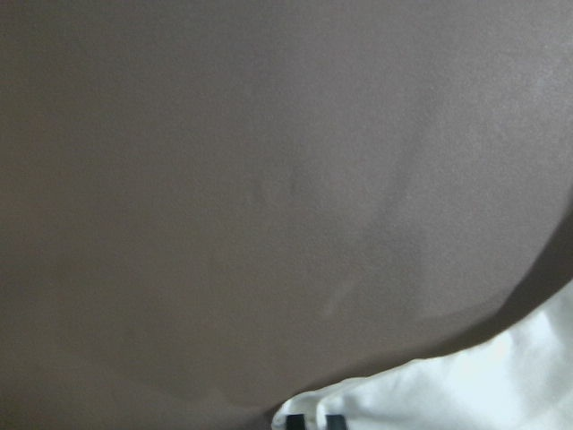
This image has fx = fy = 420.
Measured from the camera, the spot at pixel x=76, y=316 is 15 centimeters away.
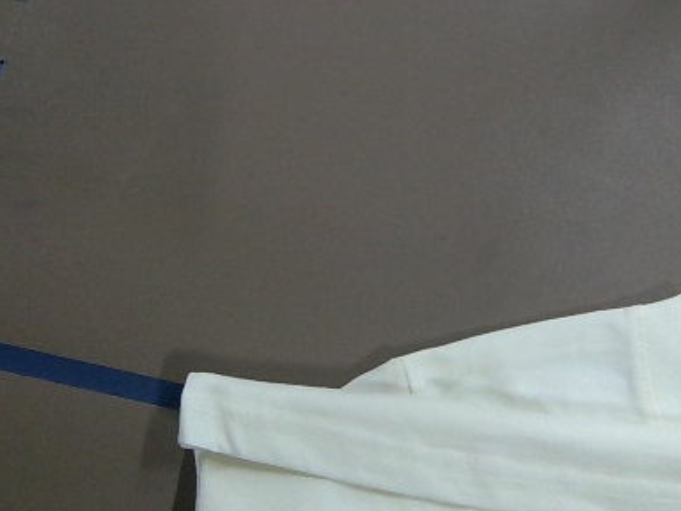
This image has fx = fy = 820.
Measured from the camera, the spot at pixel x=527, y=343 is 35 centimeters away.
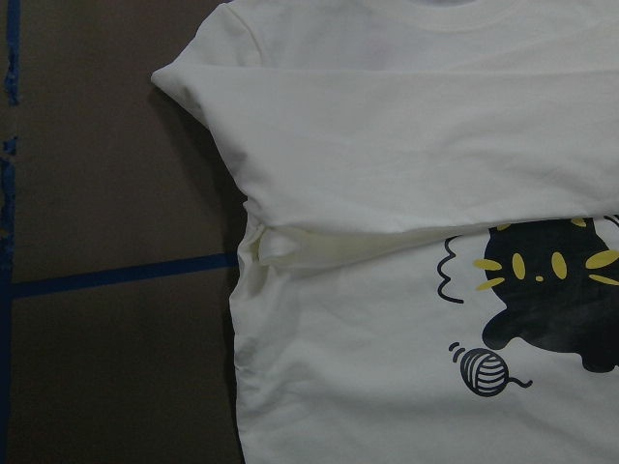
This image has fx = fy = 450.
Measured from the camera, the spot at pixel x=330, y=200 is 32 centimeters away.
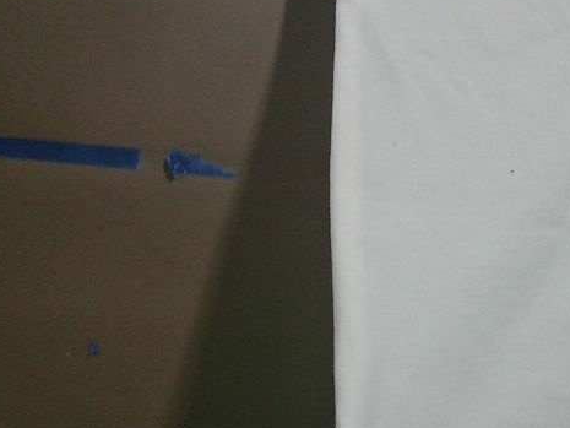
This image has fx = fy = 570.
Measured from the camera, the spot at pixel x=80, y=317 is 26 centimeters away.
